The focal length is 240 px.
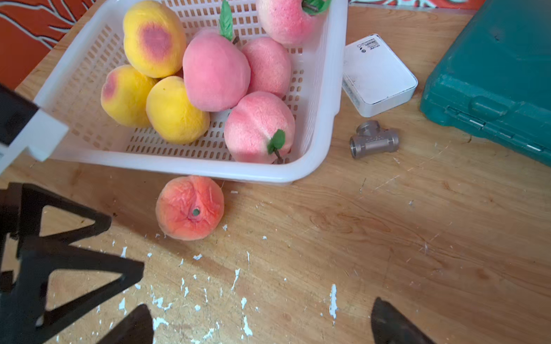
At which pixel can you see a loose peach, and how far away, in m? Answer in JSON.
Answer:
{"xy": [189, 208], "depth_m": 0.230}

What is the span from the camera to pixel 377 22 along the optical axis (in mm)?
386

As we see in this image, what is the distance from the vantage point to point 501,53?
0.256 m

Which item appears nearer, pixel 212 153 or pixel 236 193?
pixel 236 193

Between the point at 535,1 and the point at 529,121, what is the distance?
0.145m

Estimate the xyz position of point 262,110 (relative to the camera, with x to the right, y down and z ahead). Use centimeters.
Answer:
(-1.4, -5.9, 24.5)

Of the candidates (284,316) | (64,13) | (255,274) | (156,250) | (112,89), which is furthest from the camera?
(64,13)

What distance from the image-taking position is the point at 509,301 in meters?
0.211

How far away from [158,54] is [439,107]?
0.329 m

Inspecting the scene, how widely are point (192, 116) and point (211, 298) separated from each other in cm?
20.0

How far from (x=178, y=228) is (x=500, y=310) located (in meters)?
0.296

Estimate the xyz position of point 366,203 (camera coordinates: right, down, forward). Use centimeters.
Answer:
(10.0, 3.3, 26.6)

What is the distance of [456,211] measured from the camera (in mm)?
249

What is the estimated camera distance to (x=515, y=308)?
8.22 inches

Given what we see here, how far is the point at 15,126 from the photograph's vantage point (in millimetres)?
157

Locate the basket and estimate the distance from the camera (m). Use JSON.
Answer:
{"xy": [137, 162], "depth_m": 0.210}

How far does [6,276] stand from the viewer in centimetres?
14.2

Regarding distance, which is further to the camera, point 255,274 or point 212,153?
point 212,153

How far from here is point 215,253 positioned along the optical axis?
0.267m
